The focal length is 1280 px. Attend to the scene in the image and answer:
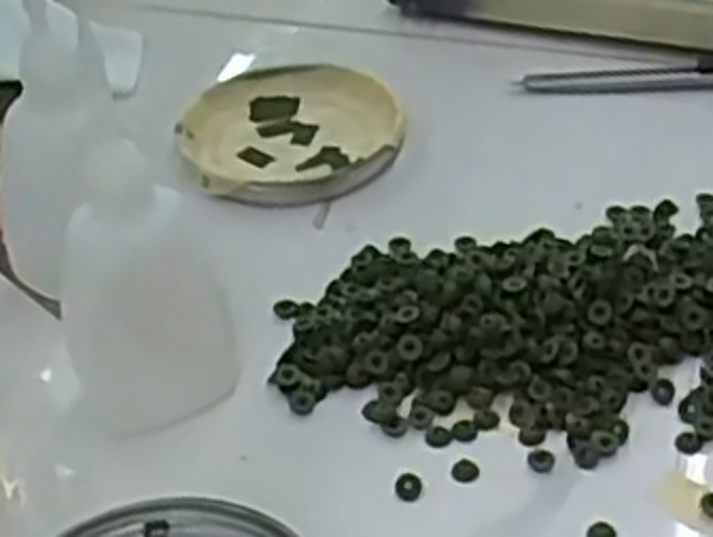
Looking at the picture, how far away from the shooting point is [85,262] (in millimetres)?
333

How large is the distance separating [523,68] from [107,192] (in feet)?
0.732

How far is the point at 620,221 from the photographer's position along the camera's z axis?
0.416 metres

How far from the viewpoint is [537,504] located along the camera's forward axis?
329mm

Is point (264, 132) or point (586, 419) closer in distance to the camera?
point (586, 419)

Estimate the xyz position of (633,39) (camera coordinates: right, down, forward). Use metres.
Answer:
(0.110, -0.091, 0.500)

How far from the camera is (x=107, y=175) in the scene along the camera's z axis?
32.5cm

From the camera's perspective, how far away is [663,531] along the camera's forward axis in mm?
317

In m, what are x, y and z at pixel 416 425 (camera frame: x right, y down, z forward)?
(0.017, 0.043, 0.352)

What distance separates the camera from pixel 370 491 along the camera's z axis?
335 mm

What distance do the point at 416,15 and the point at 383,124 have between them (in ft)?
0.286

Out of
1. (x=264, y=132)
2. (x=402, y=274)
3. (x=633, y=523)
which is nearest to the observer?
(x=633, y=523)

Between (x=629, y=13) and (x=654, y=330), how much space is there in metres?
0.179

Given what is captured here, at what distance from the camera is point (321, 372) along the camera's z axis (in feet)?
1.201

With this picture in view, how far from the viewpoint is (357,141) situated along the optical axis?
1.526ft

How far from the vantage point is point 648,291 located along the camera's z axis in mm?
373

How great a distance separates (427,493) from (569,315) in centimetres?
7.0

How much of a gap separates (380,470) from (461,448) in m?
0.023

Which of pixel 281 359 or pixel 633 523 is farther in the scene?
pixel 281 359

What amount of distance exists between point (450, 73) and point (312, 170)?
0.287 ft

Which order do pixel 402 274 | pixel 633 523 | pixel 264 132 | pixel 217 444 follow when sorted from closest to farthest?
pixel 633 523 → pixel 217 444 → pixel 402 274 → pixel 264 132

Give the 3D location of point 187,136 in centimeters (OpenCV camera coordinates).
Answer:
(-6.1, -4.8, 46.7)
